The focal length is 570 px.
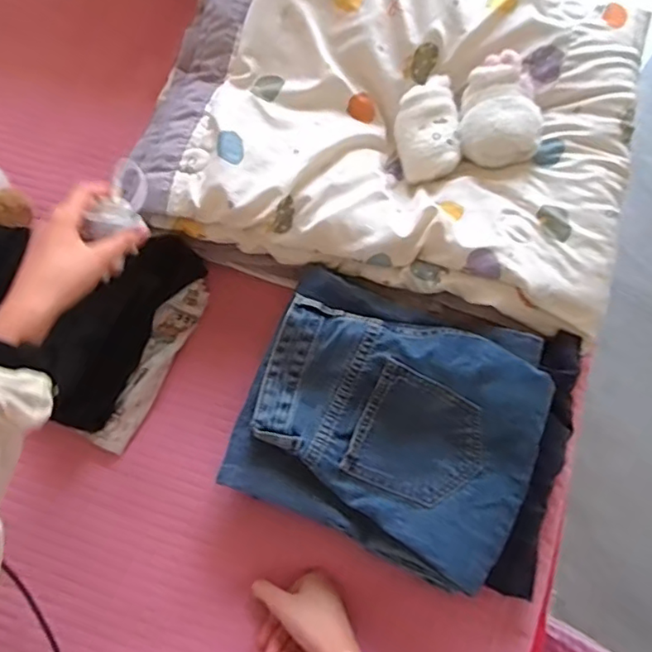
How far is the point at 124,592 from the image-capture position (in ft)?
1.97

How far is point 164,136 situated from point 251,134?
0.10 metres

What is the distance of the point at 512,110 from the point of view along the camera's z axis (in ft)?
2.04

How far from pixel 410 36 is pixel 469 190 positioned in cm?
19.3

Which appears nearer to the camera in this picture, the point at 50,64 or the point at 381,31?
the point at 381,31

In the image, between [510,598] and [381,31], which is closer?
[510,598]

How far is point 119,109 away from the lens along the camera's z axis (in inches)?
31.90

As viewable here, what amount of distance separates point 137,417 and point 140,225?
0.23 metres

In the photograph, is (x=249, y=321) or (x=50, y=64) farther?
(x=50, y=64)

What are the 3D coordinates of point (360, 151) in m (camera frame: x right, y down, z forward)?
(0.039, -0.198, 0.650)

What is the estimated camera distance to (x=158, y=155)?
0.62m

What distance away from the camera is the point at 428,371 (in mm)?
573

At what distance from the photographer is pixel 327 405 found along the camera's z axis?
1.924 feet

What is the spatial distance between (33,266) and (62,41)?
1.733ft

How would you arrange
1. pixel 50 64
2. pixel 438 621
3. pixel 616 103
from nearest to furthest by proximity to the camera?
1. pixel 438 621
2. pixel 616 103
3. pixel 50 64

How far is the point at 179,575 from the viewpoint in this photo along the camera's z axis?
23.98 inches

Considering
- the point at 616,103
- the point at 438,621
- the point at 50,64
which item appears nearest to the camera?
the point at 438,621

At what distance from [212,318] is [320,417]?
193 mm

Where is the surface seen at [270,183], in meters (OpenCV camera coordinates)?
(-0.058, -0.147, 0.594)

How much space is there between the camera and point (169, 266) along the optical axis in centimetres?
61.2

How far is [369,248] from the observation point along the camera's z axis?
1.964ft

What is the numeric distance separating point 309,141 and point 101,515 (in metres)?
0.46

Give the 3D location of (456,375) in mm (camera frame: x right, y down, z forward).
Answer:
(129, 49, 569)
